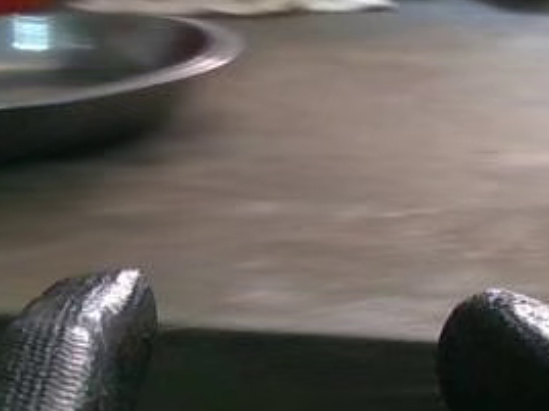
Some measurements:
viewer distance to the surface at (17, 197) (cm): 28
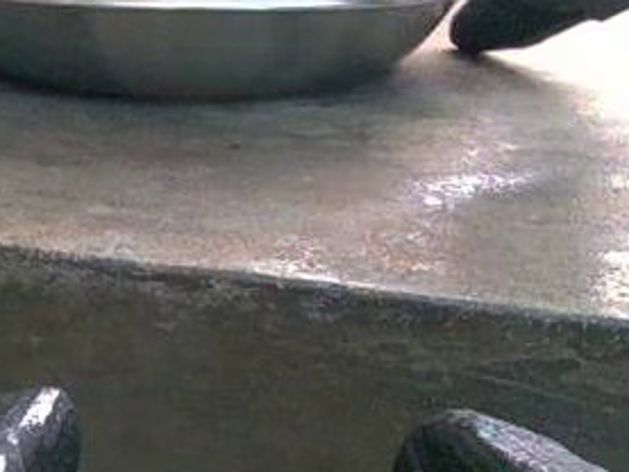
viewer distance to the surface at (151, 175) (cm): 20
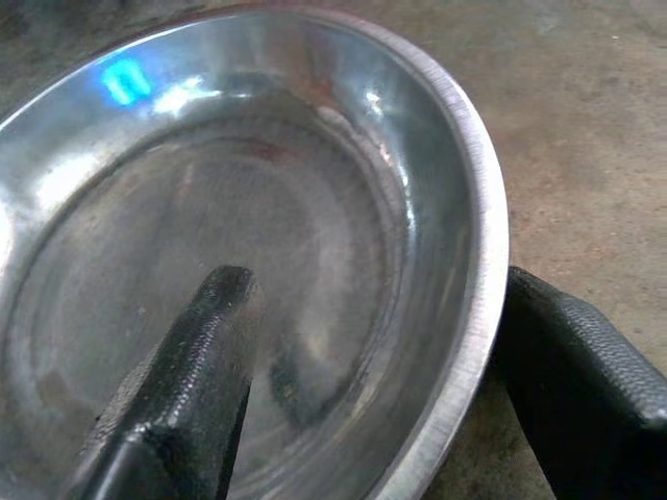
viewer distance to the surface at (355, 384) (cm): 10
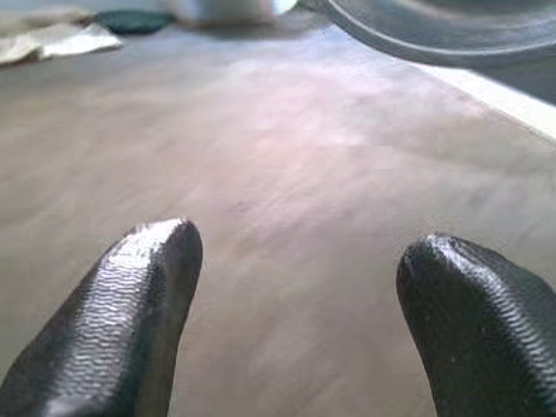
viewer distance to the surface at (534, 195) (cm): 21
